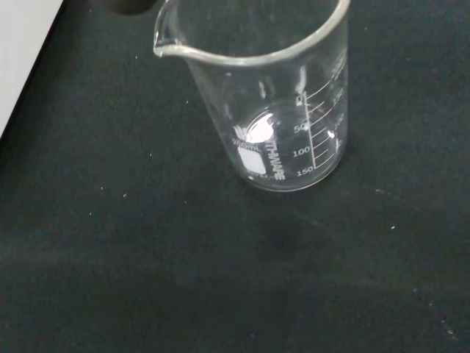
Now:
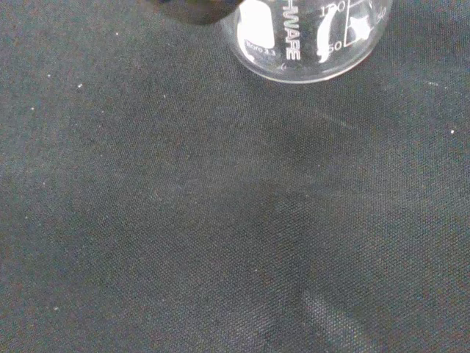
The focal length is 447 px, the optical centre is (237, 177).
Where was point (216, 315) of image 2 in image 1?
out of view
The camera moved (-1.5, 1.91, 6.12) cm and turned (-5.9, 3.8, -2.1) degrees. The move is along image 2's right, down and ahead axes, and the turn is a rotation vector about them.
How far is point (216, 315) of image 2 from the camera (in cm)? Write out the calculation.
Match in image 1: out of view, so can't triangulate
Depth ≈ 13.9 cm
